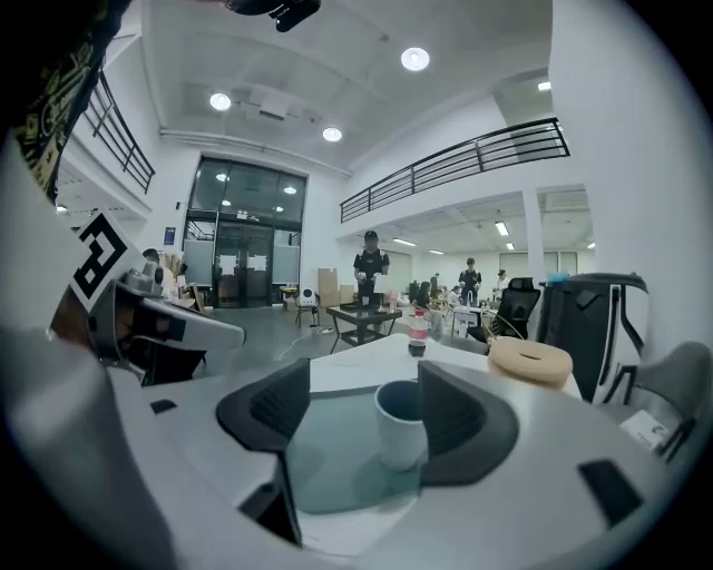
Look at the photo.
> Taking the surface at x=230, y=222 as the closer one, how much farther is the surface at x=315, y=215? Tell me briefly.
About 1.40 metres.
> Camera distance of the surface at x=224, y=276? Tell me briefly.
Roughly 4.04 metres from the viewpoint.
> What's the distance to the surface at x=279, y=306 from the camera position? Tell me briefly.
It's 4.99 metres away.
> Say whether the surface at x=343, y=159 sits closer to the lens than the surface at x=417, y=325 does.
No.
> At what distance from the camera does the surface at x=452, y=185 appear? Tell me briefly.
Somewhere near 2.60 metres.
